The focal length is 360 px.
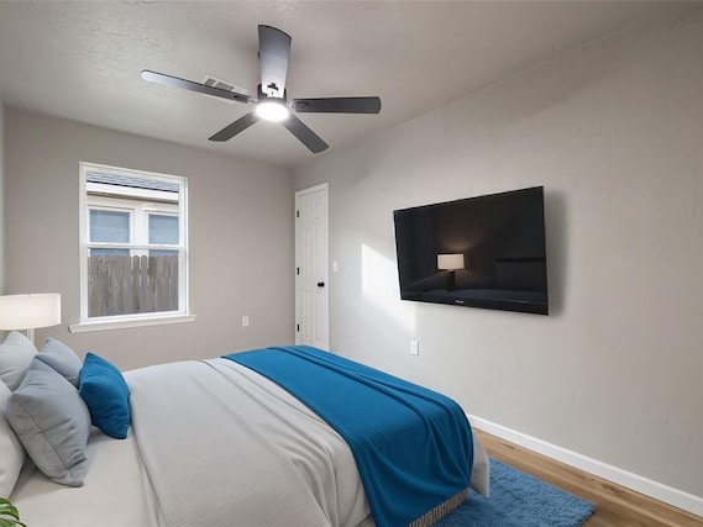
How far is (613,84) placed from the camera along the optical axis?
6.82ft

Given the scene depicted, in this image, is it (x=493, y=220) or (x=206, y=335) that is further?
(x=206, y=335)

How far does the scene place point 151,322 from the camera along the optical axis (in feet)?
12.8

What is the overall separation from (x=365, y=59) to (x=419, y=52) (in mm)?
351

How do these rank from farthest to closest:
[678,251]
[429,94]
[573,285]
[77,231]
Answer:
1. [77,231]
2. [429,94]
3. [573,285]
4. [678,251]

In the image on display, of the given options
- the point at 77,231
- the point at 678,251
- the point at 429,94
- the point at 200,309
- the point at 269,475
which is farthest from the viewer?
the point at 200,309

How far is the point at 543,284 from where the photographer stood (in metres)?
2.31

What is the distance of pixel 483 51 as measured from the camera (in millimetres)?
2244

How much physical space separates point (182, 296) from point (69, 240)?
45.9 inches

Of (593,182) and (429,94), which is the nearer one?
(593,182)

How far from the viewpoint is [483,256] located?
8.58 ft

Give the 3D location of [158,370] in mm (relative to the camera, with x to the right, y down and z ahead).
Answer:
(-1216, 681, 2326)

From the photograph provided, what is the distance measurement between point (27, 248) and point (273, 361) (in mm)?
2610

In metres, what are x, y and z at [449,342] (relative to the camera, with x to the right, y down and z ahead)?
(0.82, 0.66, 3.00)

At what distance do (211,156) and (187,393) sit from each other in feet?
10.3

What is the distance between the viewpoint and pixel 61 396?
4.57ft

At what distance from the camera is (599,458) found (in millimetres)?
2148

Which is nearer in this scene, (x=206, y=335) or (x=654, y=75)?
(x=654, y=75)

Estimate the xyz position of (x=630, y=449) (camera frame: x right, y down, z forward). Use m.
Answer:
(1.62, 1.08, 2.03)

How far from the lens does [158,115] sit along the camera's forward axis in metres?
3.26

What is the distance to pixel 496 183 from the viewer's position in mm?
2658

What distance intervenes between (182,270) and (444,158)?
3.09 m

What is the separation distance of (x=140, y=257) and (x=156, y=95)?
71.7 inches
